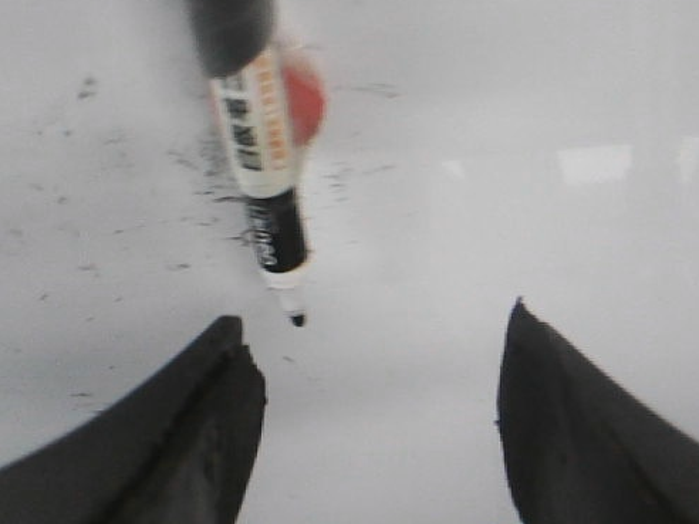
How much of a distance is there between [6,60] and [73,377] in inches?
5.23

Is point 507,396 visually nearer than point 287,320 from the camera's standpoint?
Yes

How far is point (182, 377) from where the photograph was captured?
0.099 metres

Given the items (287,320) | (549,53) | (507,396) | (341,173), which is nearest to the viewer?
(507,396)

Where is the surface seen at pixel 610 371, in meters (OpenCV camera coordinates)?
(0.108, 0.045, 0.288)

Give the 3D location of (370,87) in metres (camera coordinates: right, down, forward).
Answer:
(0.006, -0.047, 0.186)

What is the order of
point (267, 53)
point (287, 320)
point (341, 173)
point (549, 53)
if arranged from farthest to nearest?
1. point (287, 320)
2. point (341, 173)
3. point (549, 53)
4. point (267, 53)

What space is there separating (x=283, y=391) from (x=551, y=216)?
129 millimetres

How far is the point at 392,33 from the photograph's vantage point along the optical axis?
17.5 cm

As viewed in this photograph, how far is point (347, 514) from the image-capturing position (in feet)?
1.193

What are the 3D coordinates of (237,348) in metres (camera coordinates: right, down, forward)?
(-0.018, 0.014, 0.114)

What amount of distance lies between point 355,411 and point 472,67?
16.6cm

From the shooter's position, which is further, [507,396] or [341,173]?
[341,173]

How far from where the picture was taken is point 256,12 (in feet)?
0.474

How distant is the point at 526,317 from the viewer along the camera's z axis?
11.8 cm

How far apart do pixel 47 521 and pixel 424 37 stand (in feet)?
0.471

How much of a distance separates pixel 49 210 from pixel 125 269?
0.101 ft

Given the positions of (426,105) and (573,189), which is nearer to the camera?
(426,105)

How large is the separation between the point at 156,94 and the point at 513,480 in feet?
0.432

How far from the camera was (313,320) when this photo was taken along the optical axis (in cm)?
25.6

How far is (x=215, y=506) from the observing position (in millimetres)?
101

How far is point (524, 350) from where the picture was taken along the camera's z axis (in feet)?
0.376

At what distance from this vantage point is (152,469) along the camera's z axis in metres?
0.080
